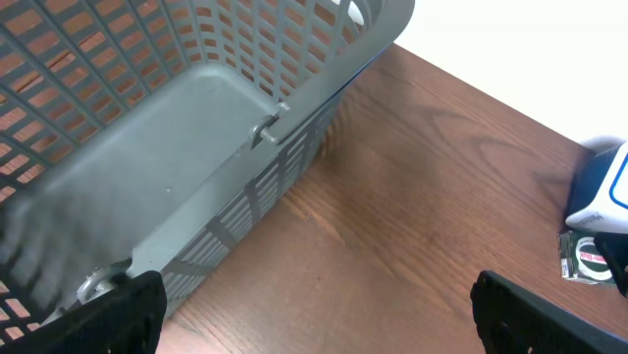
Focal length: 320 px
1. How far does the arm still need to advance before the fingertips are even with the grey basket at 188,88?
15.7 inches
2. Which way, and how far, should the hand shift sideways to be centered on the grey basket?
7.3 inches left
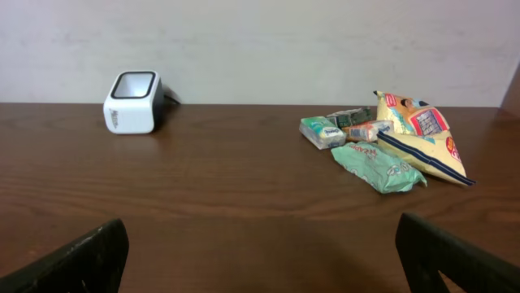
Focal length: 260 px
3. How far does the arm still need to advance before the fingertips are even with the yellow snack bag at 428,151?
9.7 inches
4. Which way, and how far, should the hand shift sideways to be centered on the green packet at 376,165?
6.3 inches right
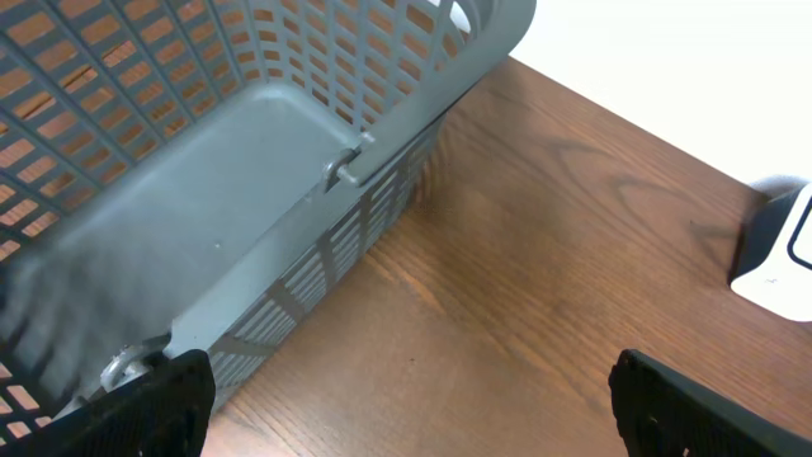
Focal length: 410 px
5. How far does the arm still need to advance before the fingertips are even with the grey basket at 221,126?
15.1 inches
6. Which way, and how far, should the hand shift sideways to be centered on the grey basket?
8.2 inches left
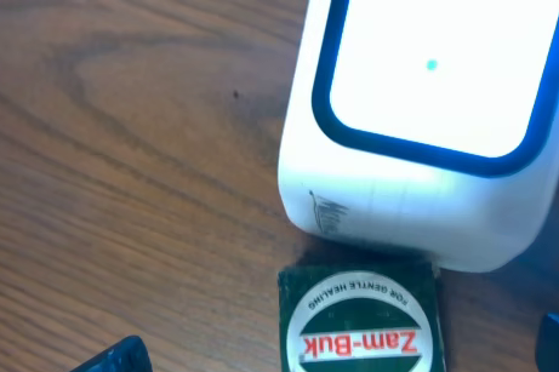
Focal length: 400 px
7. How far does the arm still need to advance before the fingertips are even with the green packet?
1.5 inches
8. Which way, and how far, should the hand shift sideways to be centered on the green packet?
0.5 inches right
